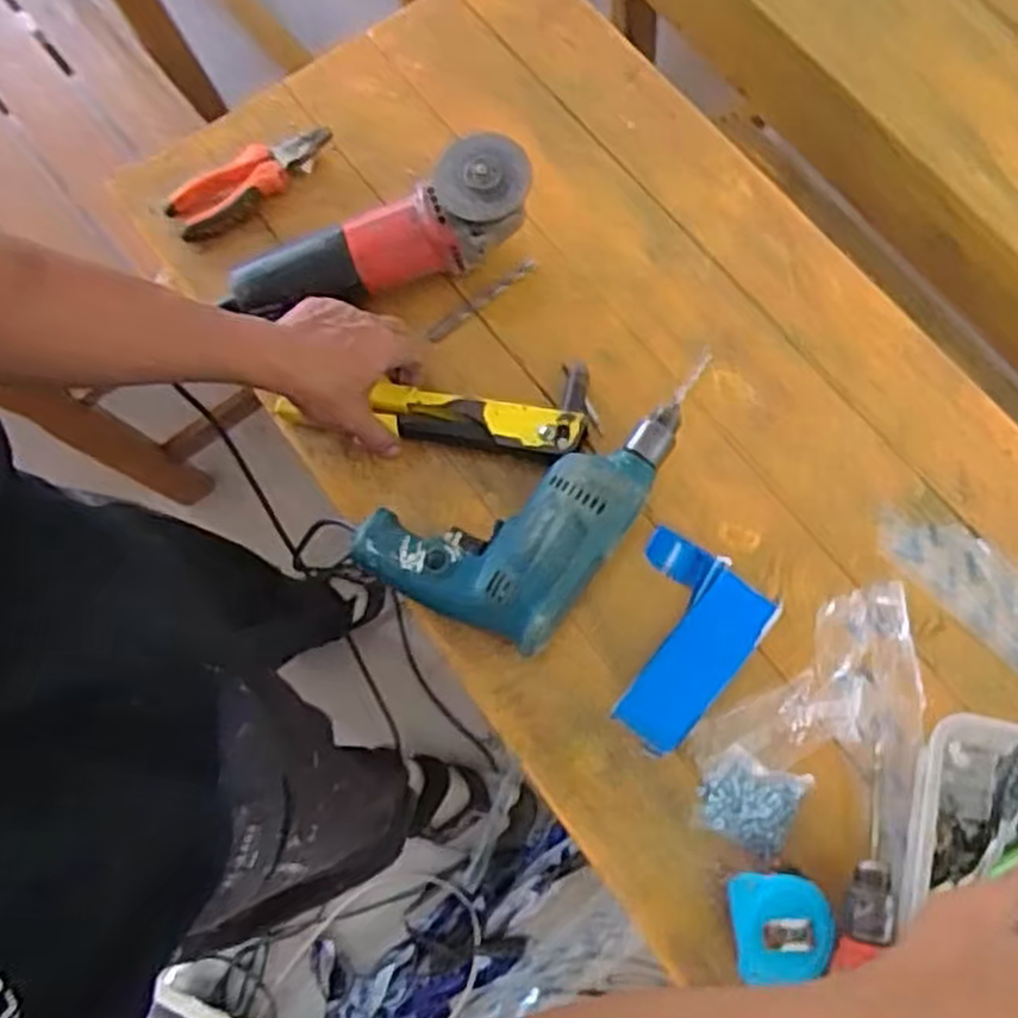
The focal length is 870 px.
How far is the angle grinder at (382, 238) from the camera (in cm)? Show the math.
Edge pixels: (232, 311), (519, 144)
Actual span parallel to the image plane ≈ 27.1 cm
Apparent span = √((519 − 232)² + (311 − 144)²) = 332 px
Distance = focal length × actual span / apparent span = 870 × 27.1 / 332 = 71.0 cm
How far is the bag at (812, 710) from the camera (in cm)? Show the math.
Edge pixels: (888, 581), (888, 863)
Actual span parallel to the image plane ≈ 19.9 cm
Apparent span = 863 − 581 = 282 px
Distance = focal length × actual span / apparent span = 870 × 19.9 / 282 = 61.4 cm
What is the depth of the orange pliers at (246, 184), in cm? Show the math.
Edge pixels: (178, 229), (330, 130)
Actual span parallel to the image plane ≈ 16.2 cm
Apparent span = √((330 − 178)² + (229 − 130)²) = 181 px
Distance = focal length × actual span / apparent span = 870 × 16.2 / 181 = 77.9 cm
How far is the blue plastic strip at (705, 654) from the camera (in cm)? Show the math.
Edge pixels: (727, 561), (618, 722)
Actual span parallel to the image plane ≈ 14.5 cm
Apparent span = √((727 − 618)² + (722 − 561)²) = 194 px
Distance = focal length × actual span / apparent span = 870 × 14.5 / 194 = 65.0 cm
